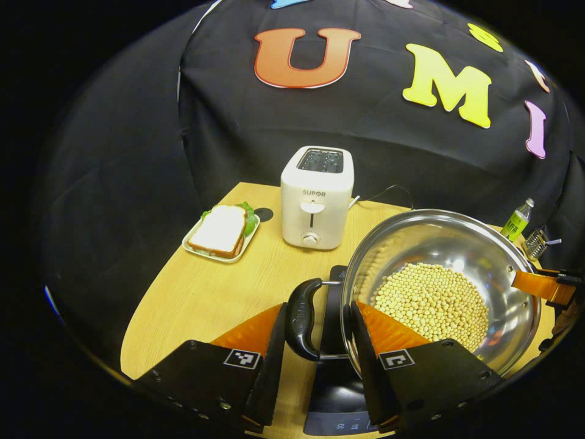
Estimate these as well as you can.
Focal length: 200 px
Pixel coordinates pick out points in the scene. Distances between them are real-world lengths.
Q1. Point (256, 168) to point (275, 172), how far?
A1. 7.3 cm

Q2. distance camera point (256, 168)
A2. 65.4 cm

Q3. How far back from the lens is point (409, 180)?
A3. 57.1 cm

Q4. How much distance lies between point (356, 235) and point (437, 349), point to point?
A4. 39.5 cm

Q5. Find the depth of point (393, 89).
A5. 39.5 cm

